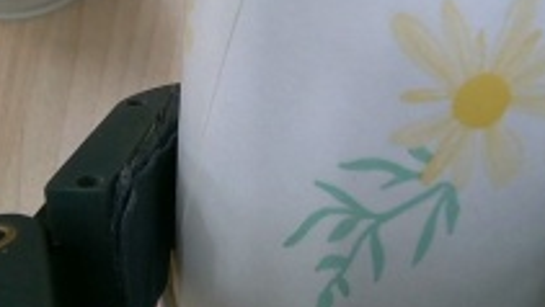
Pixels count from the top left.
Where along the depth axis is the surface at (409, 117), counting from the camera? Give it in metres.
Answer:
0.054 metres.
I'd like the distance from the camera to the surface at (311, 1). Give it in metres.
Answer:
0.051 metres.
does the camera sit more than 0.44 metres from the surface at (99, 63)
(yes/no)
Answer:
No.
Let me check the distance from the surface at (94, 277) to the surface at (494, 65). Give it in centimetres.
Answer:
5.2 centimetres.
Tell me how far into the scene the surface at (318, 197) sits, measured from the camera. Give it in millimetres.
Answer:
58 millimetres.
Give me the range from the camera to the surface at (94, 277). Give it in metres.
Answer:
0.070 metres.
